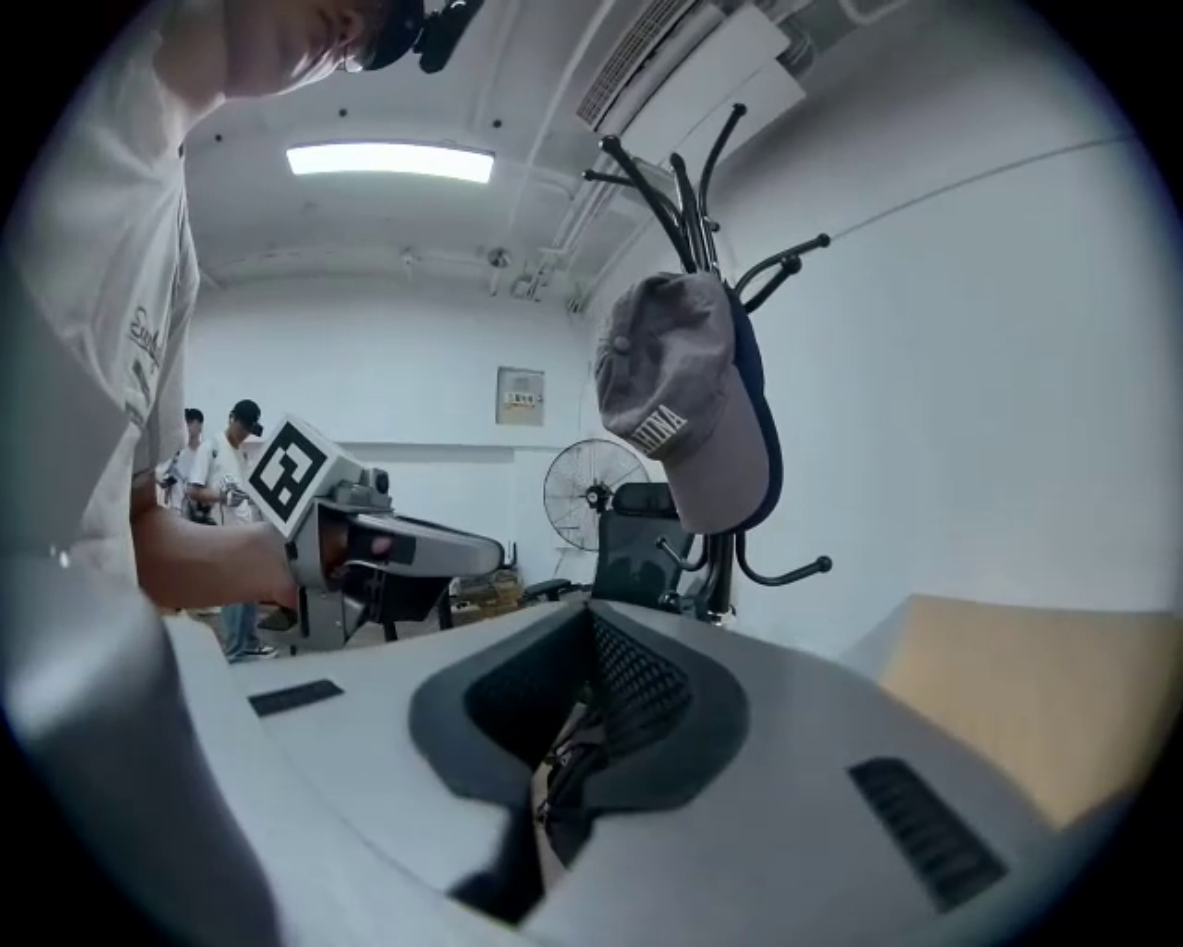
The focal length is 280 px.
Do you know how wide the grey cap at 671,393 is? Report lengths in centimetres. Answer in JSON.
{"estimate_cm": 13.3}
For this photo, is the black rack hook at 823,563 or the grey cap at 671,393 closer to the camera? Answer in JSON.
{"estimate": "grey cap"}
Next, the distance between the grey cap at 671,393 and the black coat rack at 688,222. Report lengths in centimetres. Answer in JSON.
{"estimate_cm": 32.9}
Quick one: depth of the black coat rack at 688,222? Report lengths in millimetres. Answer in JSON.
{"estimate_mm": 328}
